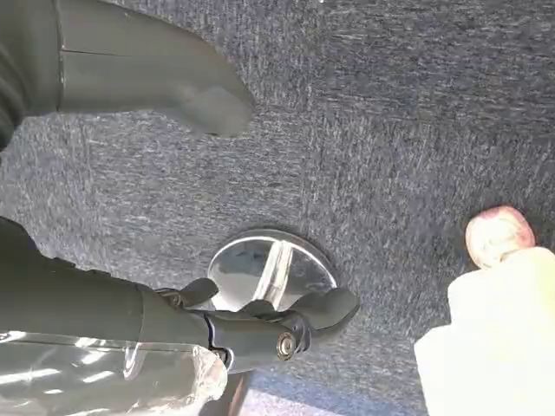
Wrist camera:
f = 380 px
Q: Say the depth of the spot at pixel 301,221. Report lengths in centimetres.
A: 83.5 cm
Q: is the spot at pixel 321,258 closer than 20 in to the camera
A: no
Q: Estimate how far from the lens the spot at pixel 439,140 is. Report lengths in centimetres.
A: 69.3 cm
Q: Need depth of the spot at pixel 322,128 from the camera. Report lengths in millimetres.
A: 729 mm
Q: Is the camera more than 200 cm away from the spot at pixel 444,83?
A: no
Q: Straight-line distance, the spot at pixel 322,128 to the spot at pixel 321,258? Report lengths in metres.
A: 0.289 m
